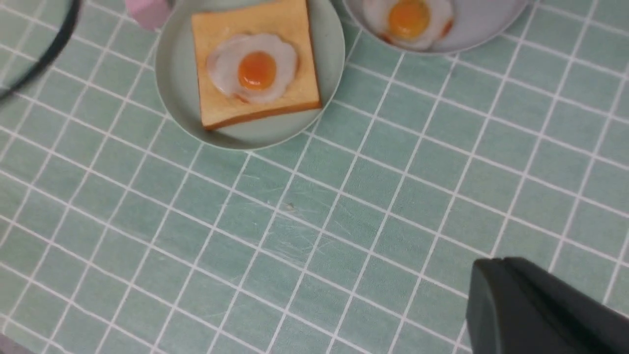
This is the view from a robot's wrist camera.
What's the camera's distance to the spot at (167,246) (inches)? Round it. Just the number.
17
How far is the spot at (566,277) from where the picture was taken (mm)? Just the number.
382
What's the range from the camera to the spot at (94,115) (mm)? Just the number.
464
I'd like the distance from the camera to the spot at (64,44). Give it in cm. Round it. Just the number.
48
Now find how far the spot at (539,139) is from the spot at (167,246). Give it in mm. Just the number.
361
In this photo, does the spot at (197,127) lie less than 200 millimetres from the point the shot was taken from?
no
